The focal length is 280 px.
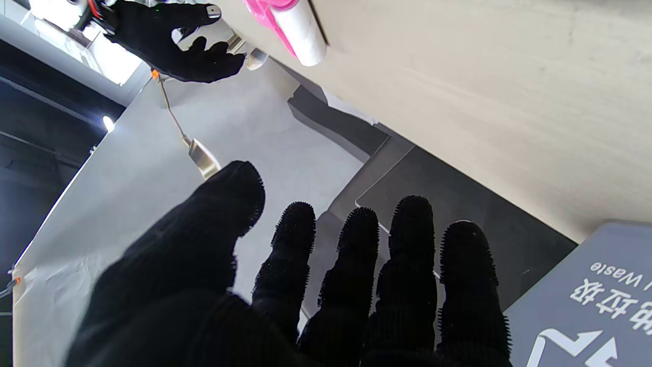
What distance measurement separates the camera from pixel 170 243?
62 mm

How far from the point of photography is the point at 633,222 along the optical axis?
229mm

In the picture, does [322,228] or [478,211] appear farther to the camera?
[322,228]

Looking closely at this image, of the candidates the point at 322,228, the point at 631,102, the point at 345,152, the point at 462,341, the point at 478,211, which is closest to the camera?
the point at 462,341

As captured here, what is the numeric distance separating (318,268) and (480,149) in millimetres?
347

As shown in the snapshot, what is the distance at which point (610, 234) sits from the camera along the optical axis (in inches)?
9.42

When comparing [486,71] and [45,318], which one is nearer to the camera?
[486,71]

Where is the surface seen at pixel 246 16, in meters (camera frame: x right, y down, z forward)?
(-0.157, -0.377, 0.600)

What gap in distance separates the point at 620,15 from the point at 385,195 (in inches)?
17.35

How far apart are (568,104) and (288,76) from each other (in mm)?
746

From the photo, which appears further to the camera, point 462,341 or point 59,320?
point 59,320

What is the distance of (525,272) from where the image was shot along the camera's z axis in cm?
41.6

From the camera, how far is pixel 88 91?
511.4 cm

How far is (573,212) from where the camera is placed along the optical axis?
29.0cm

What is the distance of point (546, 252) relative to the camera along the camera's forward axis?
0.41m

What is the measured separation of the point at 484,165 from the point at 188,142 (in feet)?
2.75

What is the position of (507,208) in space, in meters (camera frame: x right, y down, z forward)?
(0.310, 0.029, 0.454)

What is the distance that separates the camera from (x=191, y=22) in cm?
33.9

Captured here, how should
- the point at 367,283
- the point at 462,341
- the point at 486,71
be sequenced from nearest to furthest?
1. the point at 462,341
2. the point at 367,283
3. the point at 486,71

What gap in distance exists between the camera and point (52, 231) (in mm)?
984

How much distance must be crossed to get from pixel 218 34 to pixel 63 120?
5.66 meters

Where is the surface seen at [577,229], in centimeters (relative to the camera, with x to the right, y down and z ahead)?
(29.5, 4.4, 31.4)

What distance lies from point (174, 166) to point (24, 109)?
5.37 meters
